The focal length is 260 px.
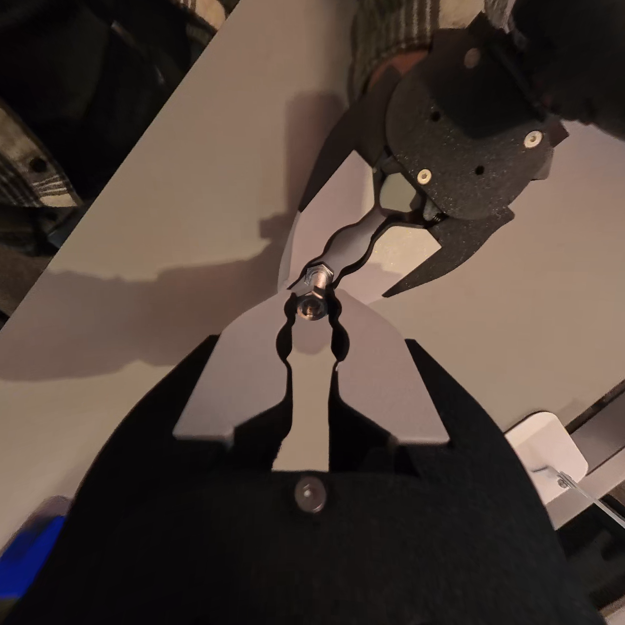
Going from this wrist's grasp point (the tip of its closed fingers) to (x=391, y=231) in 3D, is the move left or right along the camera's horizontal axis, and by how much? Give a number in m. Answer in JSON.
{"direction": "right", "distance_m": 0.042}

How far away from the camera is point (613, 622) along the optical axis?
221mm

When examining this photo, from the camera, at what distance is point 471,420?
0.07m

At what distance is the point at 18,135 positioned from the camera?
189 mm

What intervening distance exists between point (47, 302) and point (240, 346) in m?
0.27

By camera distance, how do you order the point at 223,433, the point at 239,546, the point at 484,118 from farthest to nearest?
the point at 484,118 > the point at 223,433 > the point at 239,546

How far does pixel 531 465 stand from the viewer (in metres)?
0.37

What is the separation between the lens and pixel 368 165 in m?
0.13

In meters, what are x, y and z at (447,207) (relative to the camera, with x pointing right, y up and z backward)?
(0.065, 0.050, -0.126)

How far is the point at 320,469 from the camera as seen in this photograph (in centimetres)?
33.5

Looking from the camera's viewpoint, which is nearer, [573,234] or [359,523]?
[359,523]

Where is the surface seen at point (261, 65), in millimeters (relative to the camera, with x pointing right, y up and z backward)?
(-41, 197, -209)

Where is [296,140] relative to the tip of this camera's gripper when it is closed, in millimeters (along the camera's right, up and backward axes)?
(-14, 140, -83)

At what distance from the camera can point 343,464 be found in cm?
32.8

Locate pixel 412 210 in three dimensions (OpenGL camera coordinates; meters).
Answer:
(0.058, 0.059, -0.152)

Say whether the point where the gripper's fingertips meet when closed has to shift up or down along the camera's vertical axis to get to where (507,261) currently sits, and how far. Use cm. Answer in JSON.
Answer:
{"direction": "up", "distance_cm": 4.5}

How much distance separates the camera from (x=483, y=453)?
6.0 cm

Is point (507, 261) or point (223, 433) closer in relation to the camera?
point (223, 433)

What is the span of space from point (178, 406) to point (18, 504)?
16.91 inches

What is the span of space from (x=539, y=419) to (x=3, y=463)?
637 mm

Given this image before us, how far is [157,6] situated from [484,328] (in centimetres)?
44.7

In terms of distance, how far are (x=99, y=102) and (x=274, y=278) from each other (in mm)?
224

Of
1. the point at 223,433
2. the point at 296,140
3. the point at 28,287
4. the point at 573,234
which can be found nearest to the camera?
the point at 223,433

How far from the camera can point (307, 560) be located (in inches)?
1.63

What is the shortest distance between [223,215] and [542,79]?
0.22 meters

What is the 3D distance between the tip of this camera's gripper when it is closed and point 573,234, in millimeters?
317

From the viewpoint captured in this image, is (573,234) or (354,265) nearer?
(354,265)
